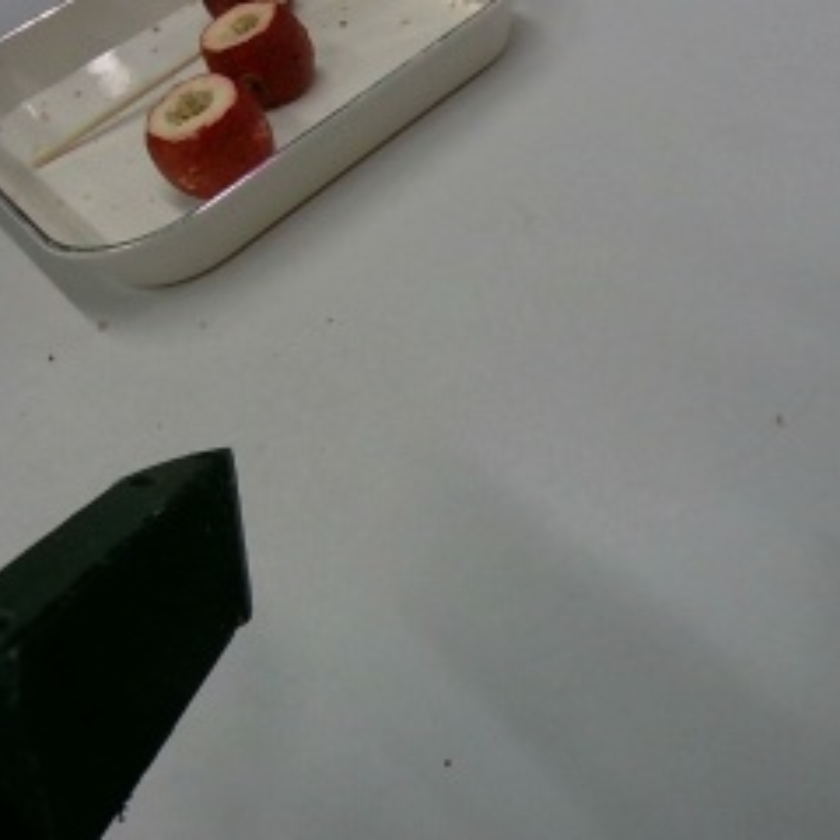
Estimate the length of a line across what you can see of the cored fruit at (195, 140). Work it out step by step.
Actual size ≈ 3.0 cm
Edge pixels: (157, 167), (255, 99)
Size in the image = √((255 − 157)² + (167 − 99)²) = 119 px
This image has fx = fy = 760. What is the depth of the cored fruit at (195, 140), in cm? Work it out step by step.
Depth = focal length × actual size / size in the image = 760 × 3.0 / 119 = 19.2 cm
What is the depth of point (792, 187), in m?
0.164
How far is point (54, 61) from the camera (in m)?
0.254
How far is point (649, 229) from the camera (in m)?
0.165
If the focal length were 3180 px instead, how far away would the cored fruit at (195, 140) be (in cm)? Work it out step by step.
Depth = focal length × actual size / size in the image = 3180 × 3.0 / 119 = 80.2 cm
